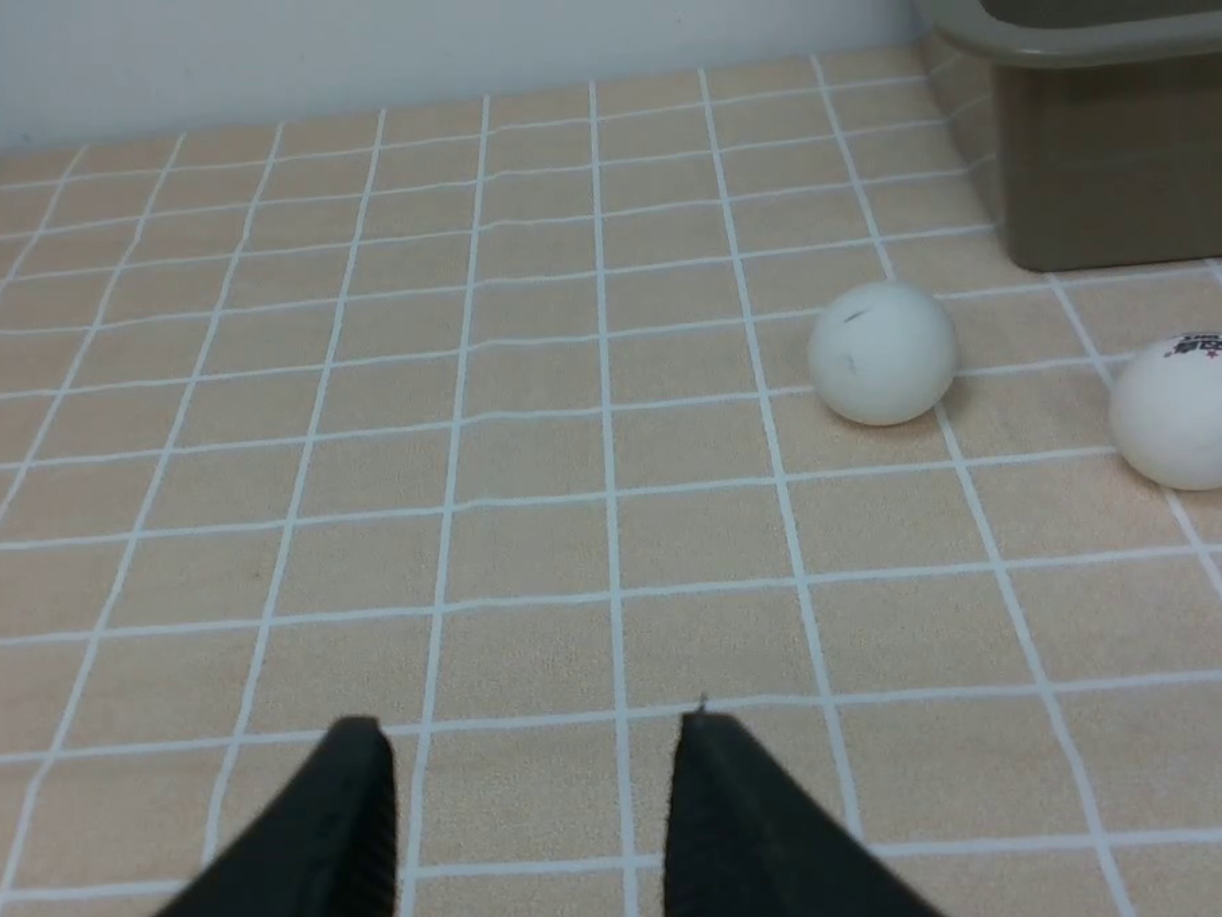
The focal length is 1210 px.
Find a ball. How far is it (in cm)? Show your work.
Position in the image: (1203, 392)
Endpoints: (1199, 333), (1199, 489)
Size in pixels = 489 - 333 = 156 px
Actual size: about 3.8 cm
Distance from the camera = focal length * actual size / size in pixels = 1210 * 3.8 / 156 = 29.5 cm
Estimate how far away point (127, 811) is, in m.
0.29
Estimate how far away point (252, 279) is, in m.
0.46
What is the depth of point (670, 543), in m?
0.33
